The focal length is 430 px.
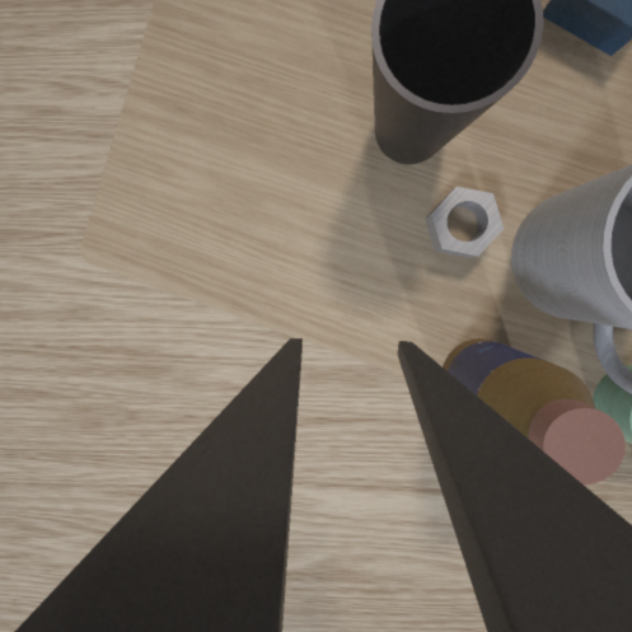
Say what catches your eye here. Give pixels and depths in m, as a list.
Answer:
- bottle (542, 406): 0.181 m
- cup (449, 46): 0.220 m
- nut (482, 214): 0.267 m
- mug (581, 263): 0.201 m

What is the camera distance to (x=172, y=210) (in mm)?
291

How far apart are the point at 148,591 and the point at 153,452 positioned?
11.13 inches

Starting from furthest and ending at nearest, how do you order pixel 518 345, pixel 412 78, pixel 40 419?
pixel 40 419 → pixel 518 345 → pixel 412 78

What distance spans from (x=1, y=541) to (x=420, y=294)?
0.36 metres

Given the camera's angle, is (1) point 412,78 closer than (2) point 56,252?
Yes

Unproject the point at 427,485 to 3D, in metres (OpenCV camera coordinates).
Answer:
(0.077, 0.116, 0.297)

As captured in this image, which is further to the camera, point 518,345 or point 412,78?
point 518,345

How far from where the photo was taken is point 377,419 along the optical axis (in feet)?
0.97

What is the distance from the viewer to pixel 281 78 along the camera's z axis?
0.919 feet

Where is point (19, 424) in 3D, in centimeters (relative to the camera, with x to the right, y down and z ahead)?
(-21.9, 8.0, 31.1)

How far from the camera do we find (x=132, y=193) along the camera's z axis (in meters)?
0.29

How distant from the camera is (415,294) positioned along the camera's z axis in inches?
11.27

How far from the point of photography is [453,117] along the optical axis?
17.6 cm

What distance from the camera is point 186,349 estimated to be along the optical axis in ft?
0.98

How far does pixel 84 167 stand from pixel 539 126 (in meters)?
0.31

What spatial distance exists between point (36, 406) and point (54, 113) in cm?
21.0

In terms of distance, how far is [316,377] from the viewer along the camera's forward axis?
0.969 feet
